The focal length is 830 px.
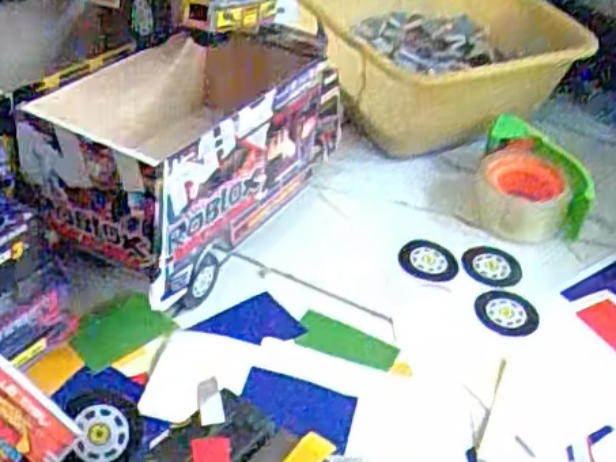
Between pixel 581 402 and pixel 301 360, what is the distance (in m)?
0.23

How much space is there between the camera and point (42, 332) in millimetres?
612

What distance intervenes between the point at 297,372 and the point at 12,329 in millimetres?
220

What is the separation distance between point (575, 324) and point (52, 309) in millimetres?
443

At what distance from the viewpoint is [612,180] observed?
2.750 feet

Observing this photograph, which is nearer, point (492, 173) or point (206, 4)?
point (206, 4)

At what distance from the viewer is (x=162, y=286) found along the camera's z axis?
0.61 m

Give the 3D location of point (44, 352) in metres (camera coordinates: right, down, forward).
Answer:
(-0.201, 0.093, 0.624)

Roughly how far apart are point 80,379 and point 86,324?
0.04m

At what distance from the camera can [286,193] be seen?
29.09 inches

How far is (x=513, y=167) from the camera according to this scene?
2.717 ft

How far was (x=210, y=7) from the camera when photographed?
636mm

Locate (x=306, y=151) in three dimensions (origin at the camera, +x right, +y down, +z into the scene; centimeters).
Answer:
(-0.1, -7.2, 74.6)

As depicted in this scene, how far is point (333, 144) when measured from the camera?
84.1 centimetres

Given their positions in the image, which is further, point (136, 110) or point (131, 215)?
point (136, 110)

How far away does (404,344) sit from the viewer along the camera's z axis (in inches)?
27.45

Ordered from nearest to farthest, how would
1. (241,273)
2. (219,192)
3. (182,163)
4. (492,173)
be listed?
(182,163)
(219,192)
(241,273)
(492,173)

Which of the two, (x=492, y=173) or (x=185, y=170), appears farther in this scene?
(x=492, y=173)

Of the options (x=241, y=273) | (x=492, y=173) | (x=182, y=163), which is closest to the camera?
(x=182, y=163)

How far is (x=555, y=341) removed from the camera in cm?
71.4

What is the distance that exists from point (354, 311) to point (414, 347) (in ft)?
0.20

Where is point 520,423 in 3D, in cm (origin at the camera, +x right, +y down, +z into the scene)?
(16.4, 14.9, 64.4)

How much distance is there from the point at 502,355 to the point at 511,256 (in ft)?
0.41
